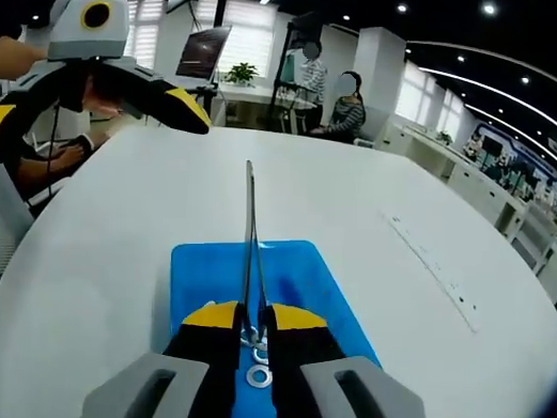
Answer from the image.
**Question:** Which one is more distant from the lens: the spot at pixel (102, 246) or the spot at pixel (360, 194)?
**Answer:** the spot at pixel (360, 194)

**Question:** Compare the spot at pixel (359, 49) with the spot at pixel (98, 335): which one is closer to the camera?
**Answer:** the spot at pixel (98, 335)

**Question:** In this picture, how far from the camera is the spot at pixel (103, 349)?
**Answer:** 4.3 inches

**Question:** please estimate depth for the spot at pixel (418, 92)
**Answer:** 164.4 inches

**Question:** How far from the spot at pixel (420, 99) is the spot at pixel (418, 92)?
**Answer:** 7.9 inches

